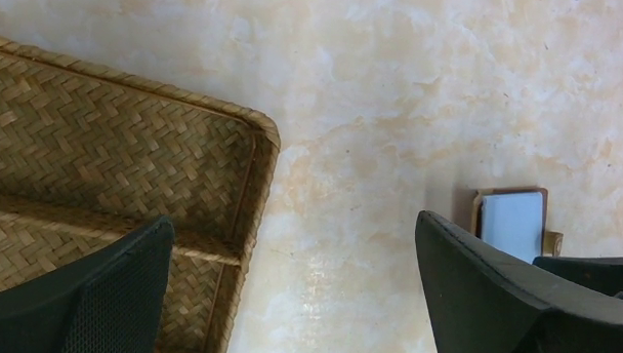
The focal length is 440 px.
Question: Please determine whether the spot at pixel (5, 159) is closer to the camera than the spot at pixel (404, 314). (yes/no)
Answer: Yes.

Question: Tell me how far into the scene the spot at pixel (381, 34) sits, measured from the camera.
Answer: Measured from the camera, the spot at pixel (381, 34) is 34.3cm away.

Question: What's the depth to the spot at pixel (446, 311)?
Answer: In camera coordinates, the spot at pixel (446, 311) has a depth of 12.3cm.

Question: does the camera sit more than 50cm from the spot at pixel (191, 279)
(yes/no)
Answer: No.

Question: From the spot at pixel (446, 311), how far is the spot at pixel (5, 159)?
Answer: Straight-line distance, the spot at pixel (446, 311) to the spot at pixel (5, 159): 26.6cm.

